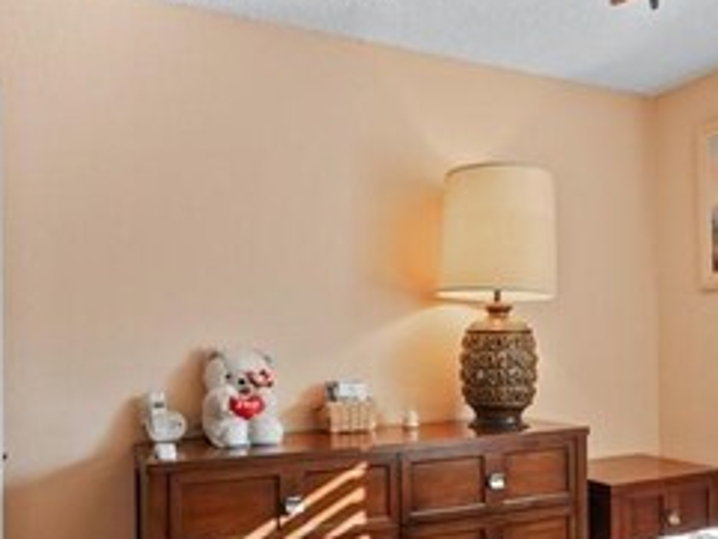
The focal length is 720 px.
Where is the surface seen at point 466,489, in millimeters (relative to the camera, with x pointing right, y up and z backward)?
(361, -748, -2337)

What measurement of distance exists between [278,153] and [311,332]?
0.67 metres

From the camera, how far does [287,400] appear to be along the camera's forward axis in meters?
2.63

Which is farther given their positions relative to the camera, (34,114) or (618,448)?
(618,448)

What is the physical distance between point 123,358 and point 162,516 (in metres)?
0.63

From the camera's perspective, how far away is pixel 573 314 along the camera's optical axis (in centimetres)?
323

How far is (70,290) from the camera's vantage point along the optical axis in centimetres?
236

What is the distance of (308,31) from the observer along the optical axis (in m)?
2.79

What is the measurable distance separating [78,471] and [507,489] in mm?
1432

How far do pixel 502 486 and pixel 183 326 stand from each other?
4.04 feet

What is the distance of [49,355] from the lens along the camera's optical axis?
2310mm

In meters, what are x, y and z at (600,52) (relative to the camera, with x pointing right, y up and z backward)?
(0.98, 0.86, -2.98)

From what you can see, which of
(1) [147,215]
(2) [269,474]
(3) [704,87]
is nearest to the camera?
(2) [269,474]

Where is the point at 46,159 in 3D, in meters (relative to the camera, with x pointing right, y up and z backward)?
(-1.00, 0.34, -2.37)

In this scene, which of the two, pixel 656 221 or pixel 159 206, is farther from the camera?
pixel 656 221

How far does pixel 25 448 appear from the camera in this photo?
2243 mm

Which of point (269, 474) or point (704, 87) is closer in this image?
point (269, 474)

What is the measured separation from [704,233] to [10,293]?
276 centimetres

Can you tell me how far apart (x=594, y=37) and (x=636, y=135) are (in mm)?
789

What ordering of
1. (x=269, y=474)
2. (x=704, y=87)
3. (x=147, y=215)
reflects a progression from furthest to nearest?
(x=704, y=87), (x=147, y=215), (x=269, y=474)

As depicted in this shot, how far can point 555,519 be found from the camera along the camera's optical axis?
2463 millimetres

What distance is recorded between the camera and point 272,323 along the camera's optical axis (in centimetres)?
263

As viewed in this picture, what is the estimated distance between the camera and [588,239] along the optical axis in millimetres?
3300
